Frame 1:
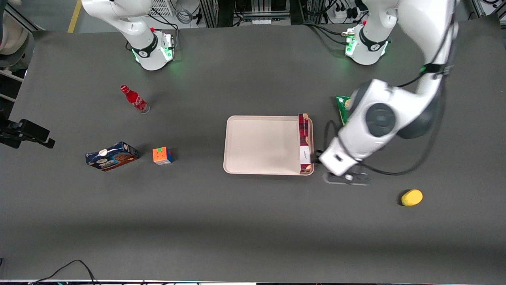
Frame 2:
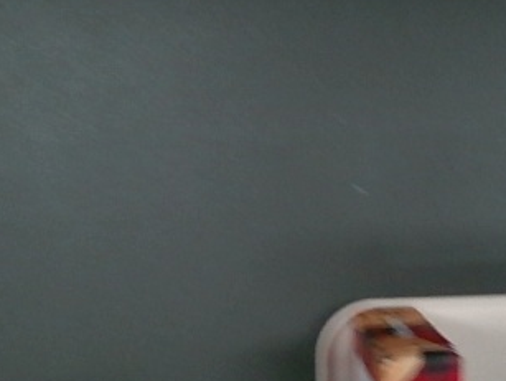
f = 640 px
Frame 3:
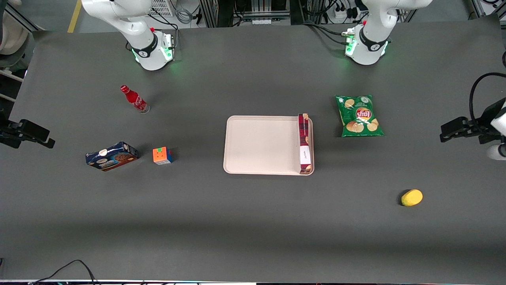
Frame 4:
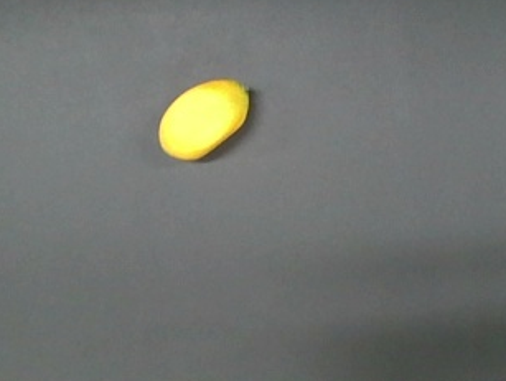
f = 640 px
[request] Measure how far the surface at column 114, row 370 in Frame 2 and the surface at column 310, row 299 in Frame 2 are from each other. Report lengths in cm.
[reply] 11.1 cm
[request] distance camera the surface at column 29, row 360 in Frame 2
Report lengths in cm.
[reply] 34.5 cm
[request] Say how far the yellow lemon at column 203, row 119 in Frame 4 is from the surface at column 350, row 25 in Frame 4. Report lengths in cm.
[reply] 14.8 cm
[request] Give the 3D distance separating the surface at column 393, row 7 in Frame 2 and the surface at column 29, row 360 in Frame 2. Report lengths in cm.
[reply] 27.1 cm
